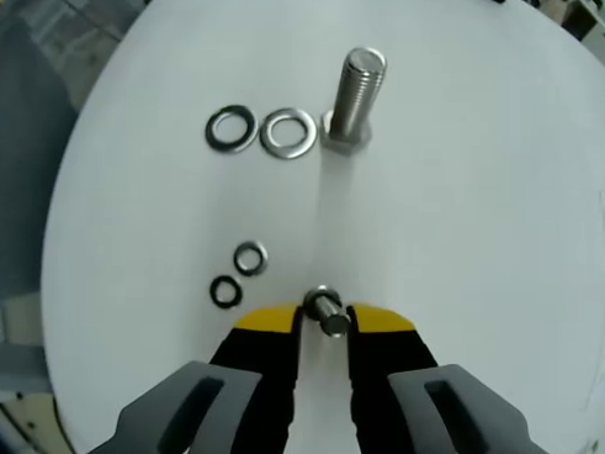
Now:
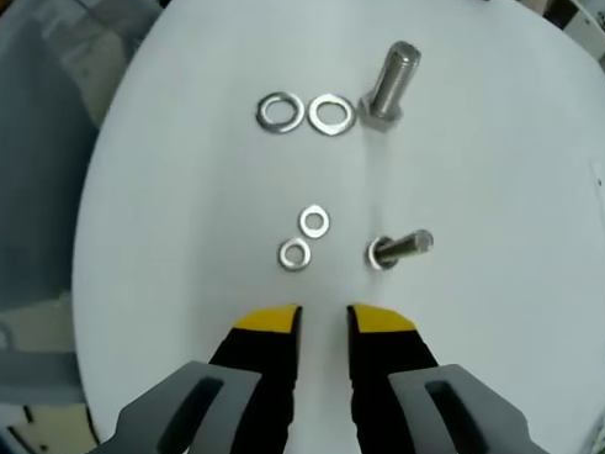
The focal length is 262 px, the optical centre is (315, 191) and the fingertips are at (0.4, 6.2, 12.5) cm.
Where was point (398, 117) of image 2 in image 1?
[366, 139]
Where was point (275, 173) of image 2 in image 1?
[218, 199]
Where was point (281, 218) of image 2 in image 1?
[219, 251]
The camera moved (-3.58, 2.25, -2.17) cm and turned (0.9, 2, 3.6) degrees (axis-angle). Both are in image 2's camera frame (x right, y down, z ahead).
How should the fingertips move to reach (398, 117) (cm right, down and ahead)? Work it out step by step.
In image 1: (366, 139)
Lens distortion: too large to triangulate
Depth ≈ 17.7 cm
Right of the camera ≈ 6.0 cm
Down from the camera ≈ -5.3 cm
From the fingertips = (right, down, depth) − fingertips = (6.0, -5.3, 17.7) − (0.4, 6.2, 12.5) = (5.6, -11.5, 5.2) cm
Would closing now pinch that exact spot? no
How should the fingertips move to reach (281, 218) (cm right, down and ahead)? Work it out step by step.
In image 1: (219, 251)
Lens distortion: too large to triangulate
Depth ≈ 15.5 cm
Right of the camera = (x − centre x) × depth ÷ focal length = (281 − 315) × 15.5 ÷ 262 = -2.0 cm
Down from the camera = (y − centre y) × depth ÷ focal length = (218 − 191) × 15.5 ÷ 262 = 1.6 cm
From the fingertips = (right, down, depth) − fingertips = (-2.0, 1.6, 15.5) − (0.4, 6.2, 12.5) = (-2.4, -4.6, 3.0) cm
Would closing now pinch that exact spot? no
